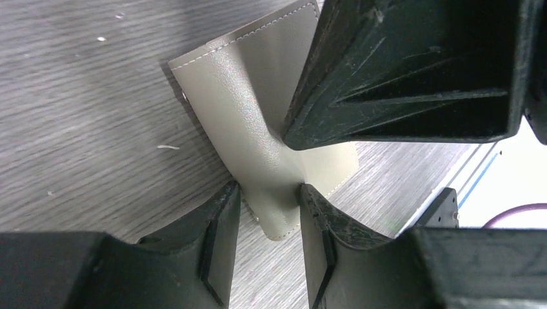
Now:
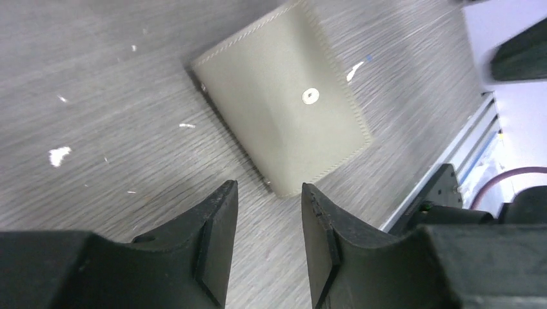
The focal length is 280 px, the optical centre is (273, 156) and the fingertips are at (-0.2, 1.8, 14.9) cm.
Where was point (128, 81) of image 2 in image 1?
[89, 87]
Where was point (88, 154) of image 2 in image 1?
[22, 186]
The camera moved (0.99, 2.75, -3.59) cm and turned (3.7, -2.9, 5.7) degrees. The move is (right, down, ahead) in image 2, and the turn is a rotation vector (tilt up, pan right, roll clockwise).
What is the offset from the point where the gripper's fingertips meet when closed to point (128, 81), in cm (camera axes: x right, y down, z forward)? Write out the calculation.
Match in image 1: (89, 87)
Lens distortion: small
With the camera's turn undone = (89, 87) rotated by (-3.7, 2.9, -5.7) degrees = (106, 125)
Parallax in y = 125 - 81 = 44 px
Pixels from centre = 125 - 156 = -31 px
Depth = (focal length * move down - pixels from centre * move ahead) / parallax = (280 * 2.75 - (-31) * (-3.59)) / 44 = (770 - 111.29) / 44 = 658.71 / 44 = 15.0 cm
Right of the camera = (x - centre x) * depth / focal length = (128 - 273) * 15.0 / 280 = -7.8 cm
Down from the camera = (y - centre y) * depth / focal length = (81 - 156) * 15.0 / 280 = -4.0 cm
Offset = (right, down, depth) - fingertips = (-7.8, -4.0, 15.0) - (-0.2, 1.8, 14.9) = (-7.6, -5.8, 0.1) cm
Would closing now pinch that exact spot? no
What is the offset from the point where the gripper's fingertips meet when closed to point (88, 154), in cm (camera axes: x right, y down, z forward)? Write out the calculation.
Match in image 1: (22, 186)
Lens distortion: small
With the camera's turn undone = (22, 186) rotated by (-3.7, 2.9, -5.7) degrees = (49, 226)
Parallax in y = 226 - 154 = 72 px
Pixels from centre = 226 - 156 = 70 px
Depth = (focal length * move down - pixels from centre * move ahead) / parallax = (280 * 2.75 - 70 * (-3.59)) / 72 = (770 - (-251.3)) / 72 = 1021.3 / 72 = 14.2 cm
Right of the camera = (x - centre x) * depth / focal length = (88 - 273) * 14.2 / 280 = -9.4 cm
Down from the camera = (y - centre y) * depth / focal length = (154 - 156) * 14.2 / 280 = -0.1 cm
Offset = (right, down, depth) - fingertips = (-9.4, -0.1, 14.2) - (-0.2, 1.8, 14.9) = (-9.2, -1.9, -0.7) cm
Would closing now pinch that exact spot? no
